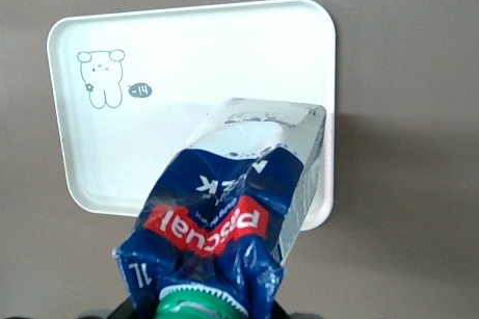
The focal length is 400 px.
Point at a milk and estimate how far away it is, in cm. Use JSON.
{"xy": [233, 239], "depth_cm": 13.7}
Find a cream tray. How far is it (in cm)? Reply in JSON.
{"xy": [210, 64], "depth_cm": 39.8}
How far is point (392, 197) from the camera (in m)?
0.377
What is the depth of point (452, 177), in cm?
35.7
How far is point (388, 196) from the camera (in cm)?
37.8
